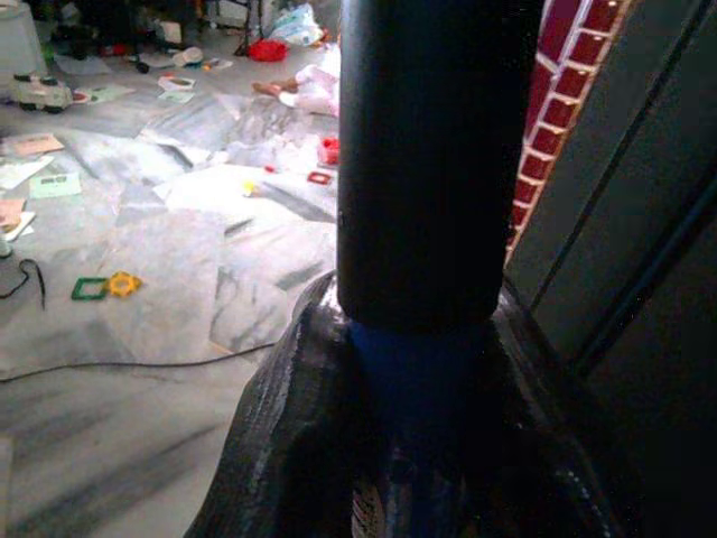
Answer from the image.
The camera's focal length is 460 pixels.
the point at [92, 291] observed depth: 1061 millimeters
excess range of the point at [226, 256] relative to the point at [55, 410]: 382 millimeters
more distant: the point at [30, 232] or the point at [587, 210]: the point at [30, 232]
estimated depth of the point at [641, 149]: 297 millimeters
